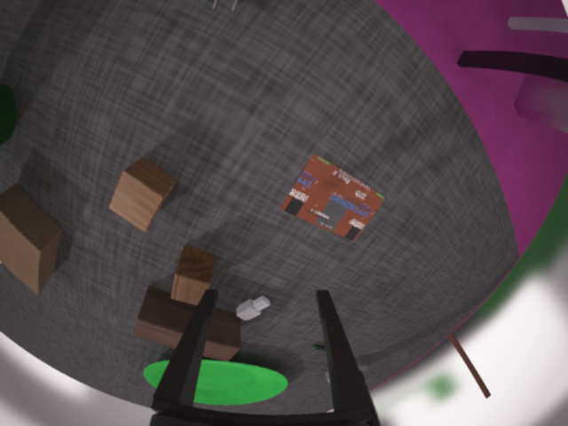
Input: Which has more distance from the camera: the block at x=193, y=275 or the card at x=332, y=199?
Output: the card
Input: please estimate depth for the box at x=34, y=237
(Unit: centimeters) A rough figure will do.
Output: 13 centimeters
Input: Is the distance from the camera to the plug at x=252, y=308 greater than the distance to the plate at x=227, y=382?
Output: no
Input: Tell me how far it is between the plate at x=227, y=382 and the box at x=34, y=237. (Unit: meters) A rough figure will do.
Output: 0.40 meters
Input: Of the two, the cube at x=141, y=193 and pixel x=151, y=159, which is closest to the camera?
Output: the cube at x=141, y=193
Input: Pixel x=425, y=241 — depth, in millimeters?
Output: 247 millimeters
